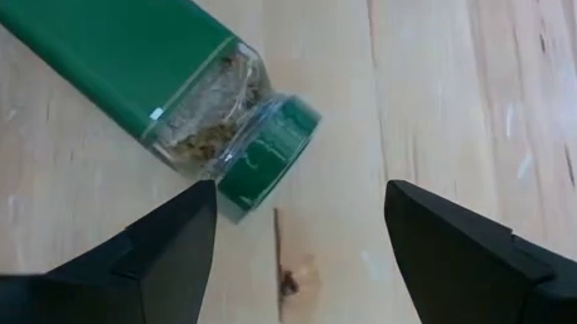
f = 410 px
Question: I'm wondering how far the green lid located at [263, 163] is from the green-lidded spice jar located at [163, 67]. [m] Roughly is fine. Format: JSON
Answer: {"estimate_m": 0.04}

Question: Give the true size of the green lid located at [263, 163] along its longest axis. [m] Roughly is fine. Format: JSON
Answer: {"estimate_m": 0.04}

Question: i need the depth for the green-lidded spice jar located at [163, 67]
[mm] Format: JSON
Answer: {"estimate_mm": 117}

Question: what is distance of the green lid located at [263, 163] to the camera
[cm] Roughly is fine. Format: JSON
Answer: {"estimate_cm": 12}

